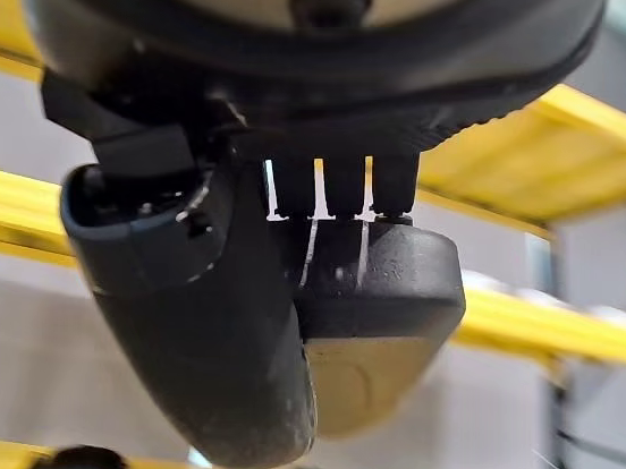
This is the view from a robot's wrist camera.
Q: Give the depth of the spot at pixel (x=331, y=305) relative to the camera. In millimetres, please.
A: Around 85 mm.
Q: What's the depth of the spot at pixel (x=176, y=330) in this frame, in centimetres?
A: Estimated at 6 cm.
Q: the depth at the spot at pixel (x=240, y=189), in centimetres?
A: Maybe 7 cm.
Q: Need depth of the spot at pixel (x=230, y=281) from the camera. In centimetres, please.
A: Around 6 cm.
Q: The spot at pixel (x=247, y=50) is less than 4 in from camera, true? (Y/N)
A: Y
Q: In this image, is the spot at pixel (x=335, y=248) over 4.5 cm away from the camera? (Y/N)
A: Y
